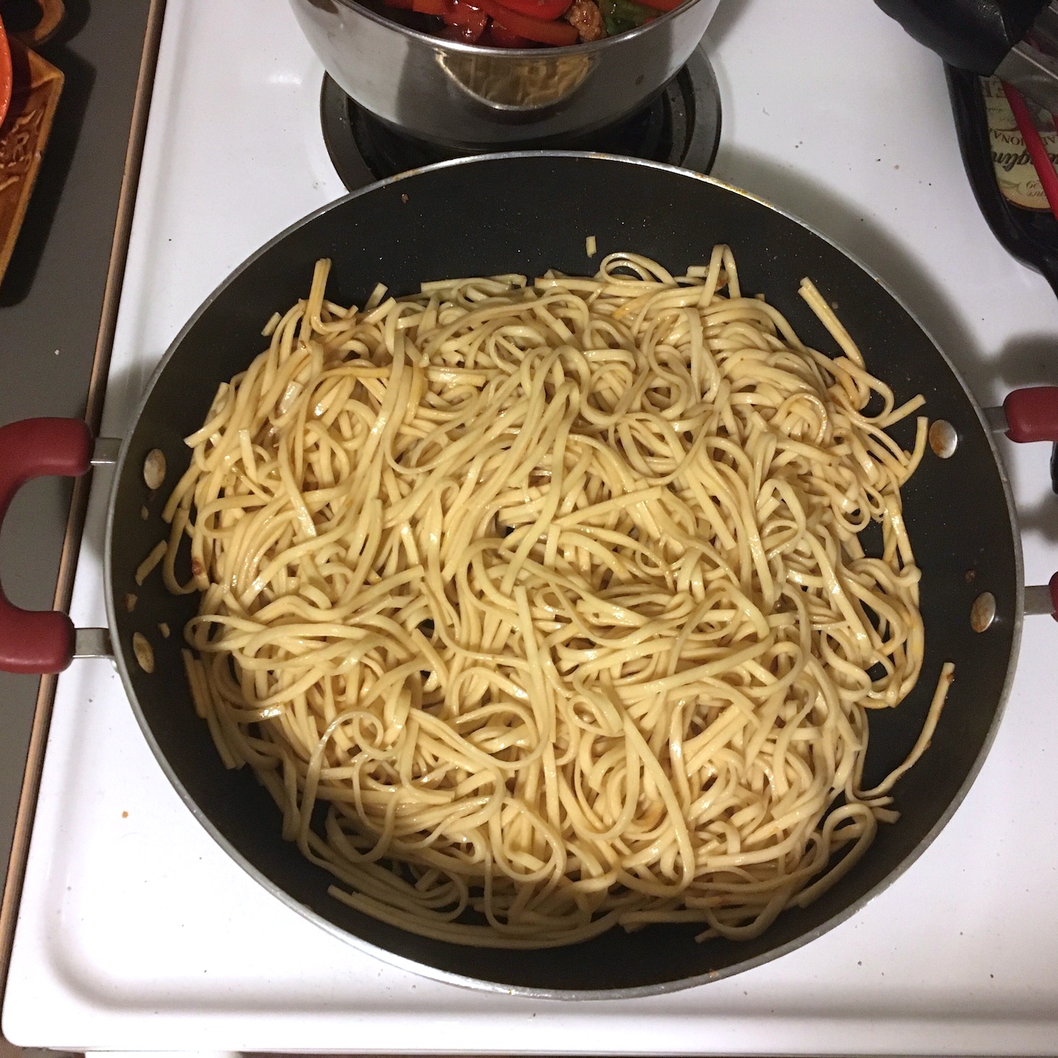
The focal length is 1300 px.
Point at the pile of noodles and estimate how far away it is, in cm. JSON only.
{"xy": [554, 601], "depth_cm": 48.1}
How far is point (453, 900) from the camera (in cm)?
46.0
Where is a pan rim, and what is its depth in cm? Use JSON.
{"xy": [522, 988], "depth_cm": 40.3}
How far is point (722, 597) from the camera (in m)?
0.48
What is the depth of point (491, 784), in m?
0.47
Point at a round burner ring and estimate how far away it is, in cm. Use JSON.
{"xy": [634, 136], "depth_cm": 54.0}
